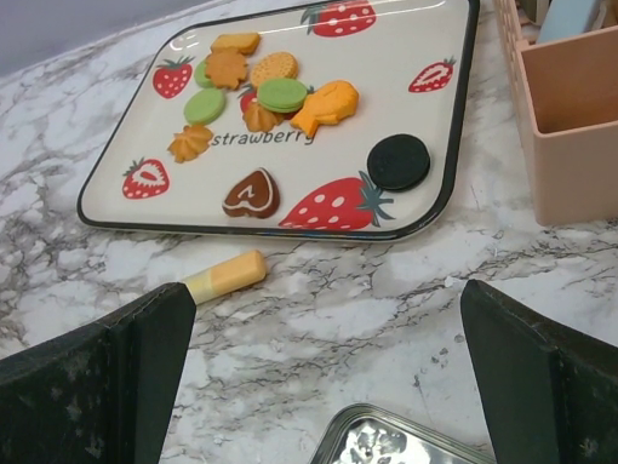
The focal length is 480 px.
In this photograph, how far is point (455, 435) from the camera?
9.86 inches

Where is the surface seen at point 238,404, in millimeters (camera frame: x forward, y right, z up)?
(312, -46, -112)

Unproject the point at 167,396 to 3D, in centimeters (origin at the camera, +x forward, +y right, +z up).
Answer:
(13.2, -3.8, -4.5)

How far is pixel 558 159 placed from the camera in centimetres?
23.0

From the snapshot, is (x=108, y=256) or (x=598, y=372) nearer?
(x=598, y=372)

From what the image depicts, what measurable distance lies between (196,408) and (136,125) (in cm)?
31.4

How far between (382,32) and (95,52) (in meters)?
0.42

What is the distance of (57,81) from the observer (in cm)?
65.3

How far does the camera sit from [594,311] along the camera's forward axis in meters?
0.25

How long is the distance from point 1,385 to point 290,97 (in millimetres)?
372

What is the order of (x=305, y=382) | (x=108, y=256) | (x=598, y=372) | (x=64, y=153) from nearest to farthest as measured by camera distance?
(x=598, y=372), (x=305, y=382), (x=108, y=256), (x=64, y=153)

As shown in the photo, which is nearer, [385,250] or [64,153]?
[385,250]

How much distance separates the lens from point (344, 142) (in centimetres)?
38.5

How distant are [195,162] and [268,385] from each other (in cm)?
22.6

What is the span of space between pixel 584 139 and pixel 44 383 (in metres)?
0.23

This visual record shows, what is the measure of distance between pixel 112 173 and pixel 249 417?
0.30 meters

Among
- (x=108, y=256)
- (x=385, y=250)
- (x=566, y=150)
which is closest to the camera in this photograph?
(x=566, y=150)

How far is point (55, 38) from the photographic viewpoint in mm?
687

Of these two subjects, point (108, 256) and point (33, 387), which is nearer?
point (33, 387)

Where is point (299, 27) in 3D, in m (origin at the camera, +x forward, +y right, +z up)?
(0.487, -0.009, 0.210)

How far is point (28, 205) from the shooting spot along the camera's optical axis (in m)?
0.53

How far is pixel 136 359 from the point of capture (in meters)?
0.11

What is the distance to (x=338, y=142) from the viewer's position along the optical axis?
1.270 feet
